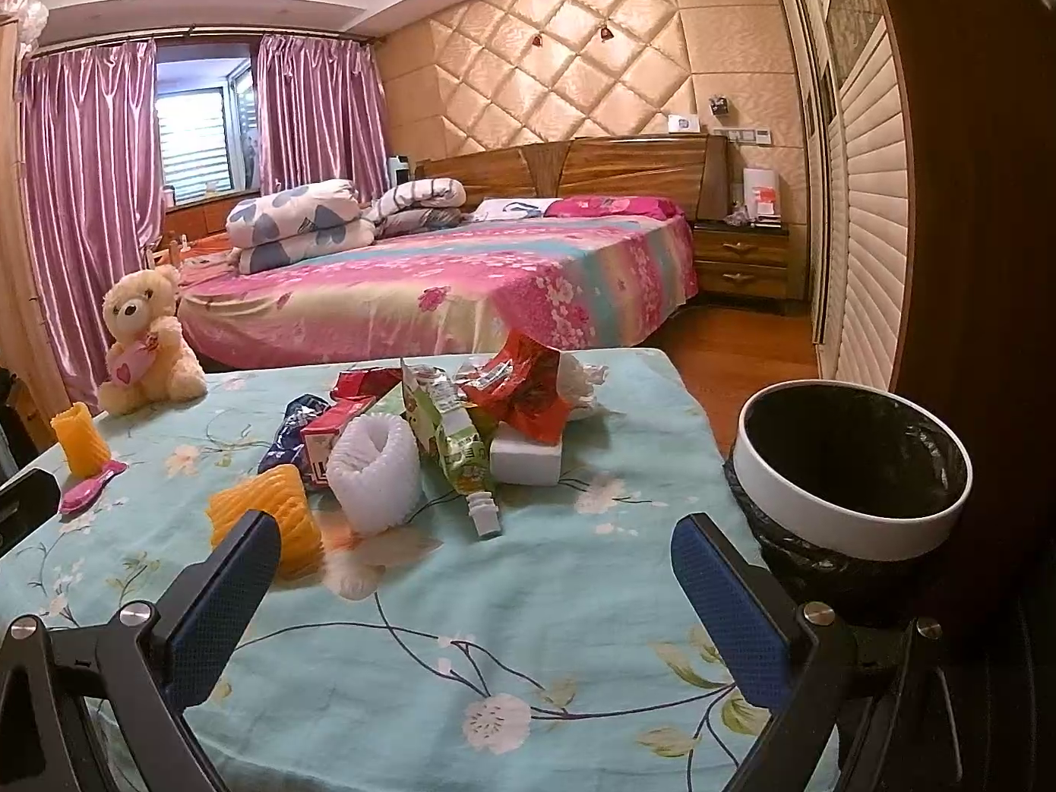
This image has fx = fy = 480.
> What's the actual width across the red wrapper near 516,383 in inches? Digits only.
2.7
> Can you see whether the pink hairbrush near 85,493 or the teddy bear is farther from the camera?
teddy bear
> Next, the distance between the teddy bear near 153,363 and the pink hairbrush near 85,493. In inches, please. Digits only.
10.4
